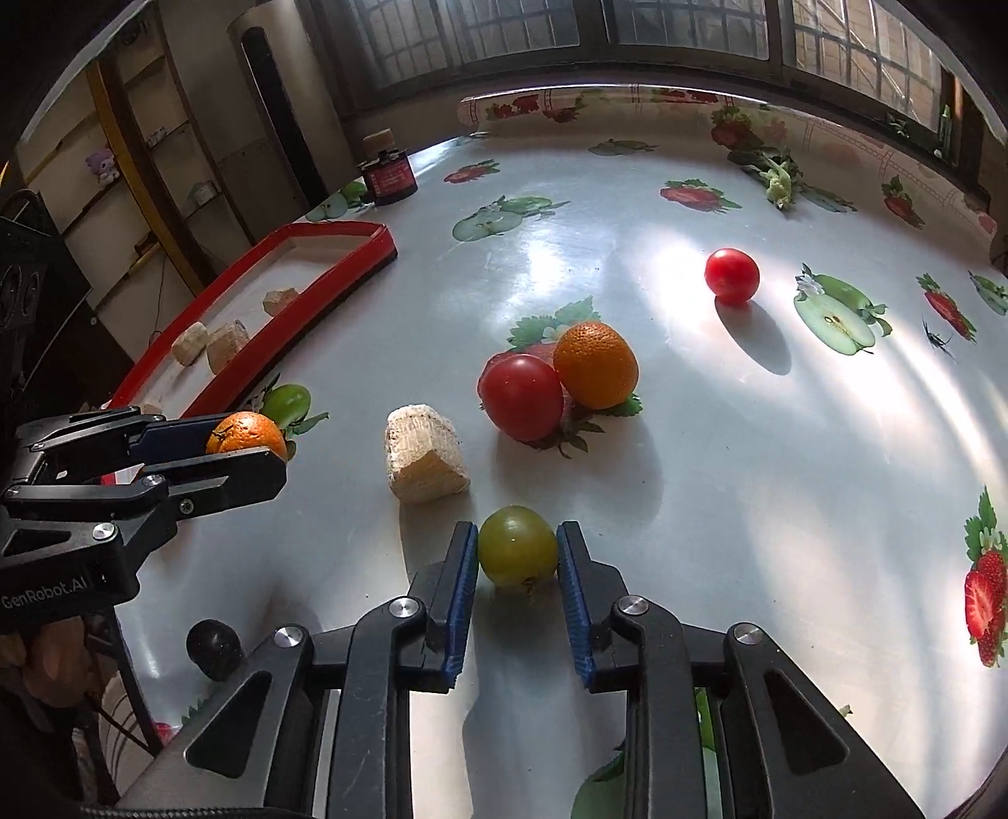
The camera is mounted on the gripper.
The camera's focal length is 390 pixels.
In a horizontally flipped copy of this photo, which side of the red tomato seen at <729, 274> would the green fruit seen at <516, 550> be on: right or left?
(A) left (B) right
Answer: B
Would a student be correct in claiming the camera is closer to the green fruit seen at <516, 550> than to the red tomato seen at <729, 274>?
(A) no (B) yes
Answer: B
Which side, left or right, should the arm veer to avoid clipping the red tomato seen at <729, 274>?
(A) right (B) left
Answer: B
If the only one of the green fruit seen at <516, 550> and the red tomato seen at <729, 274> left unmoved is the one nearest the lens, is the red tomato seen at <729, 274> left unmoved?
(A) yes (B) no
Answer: B
